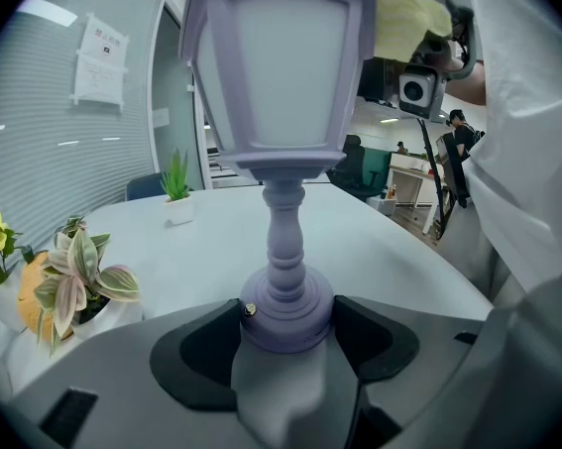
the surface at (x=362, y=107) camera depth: 2553 mm
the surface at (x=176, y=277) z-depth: 141 mm
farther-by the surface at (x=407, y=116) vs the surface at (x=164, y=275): 1990 mm
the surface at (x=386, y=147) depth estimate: 2783 mm
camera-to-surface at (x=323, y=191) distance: 420 mm
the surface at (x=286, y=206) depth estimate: 62 mm
